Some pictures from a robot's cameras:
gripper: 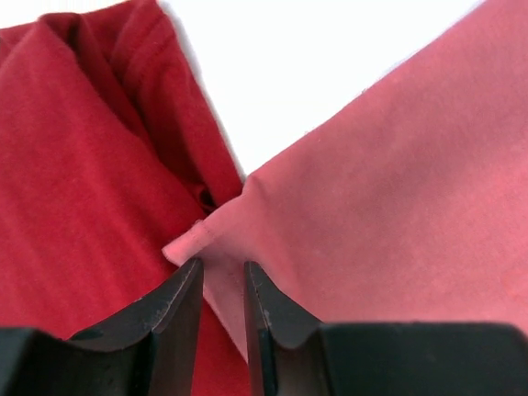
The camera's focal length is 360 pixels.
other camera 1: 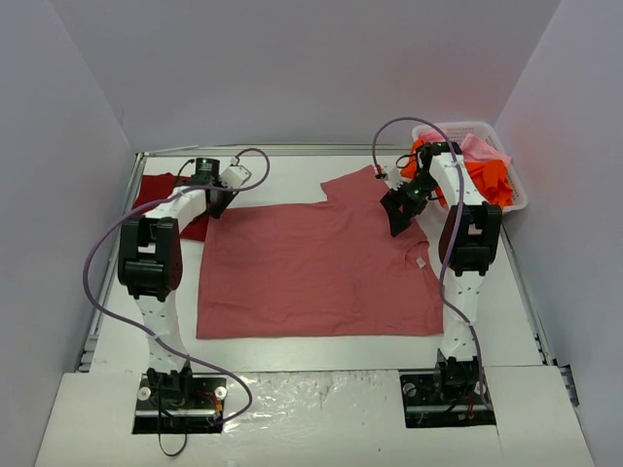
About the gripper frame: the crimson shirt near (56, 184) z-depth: 6 inches
